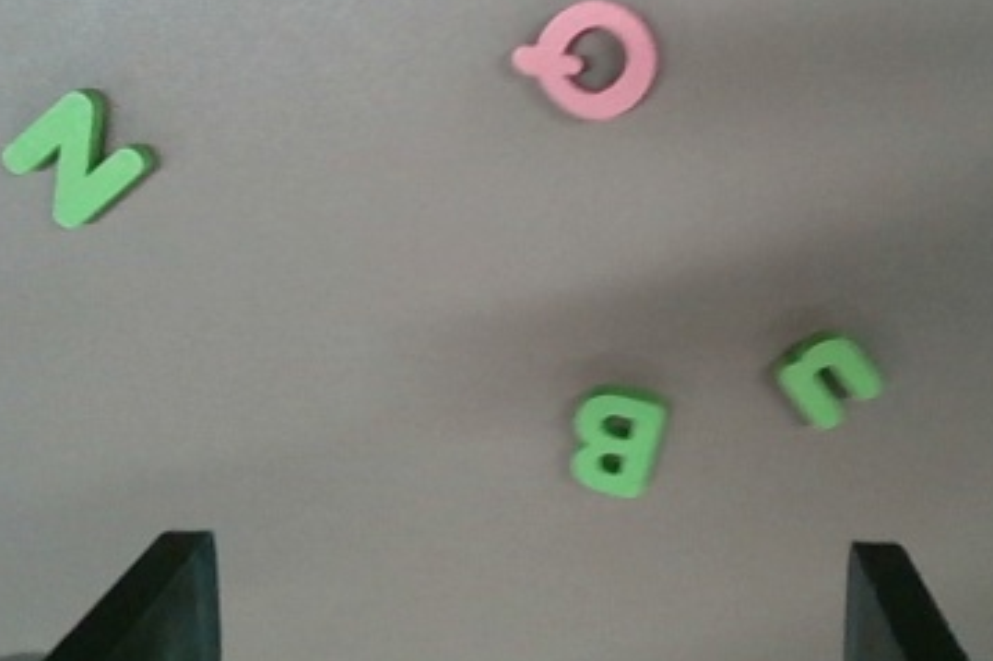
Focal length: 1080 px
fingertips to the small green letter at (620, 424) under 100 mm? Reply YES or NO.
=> NO.
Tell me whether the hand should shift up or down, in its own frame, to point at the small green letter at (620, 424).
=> Down.
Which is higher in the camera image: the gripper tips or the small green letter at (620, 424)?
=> The small green letter at (620, 424).
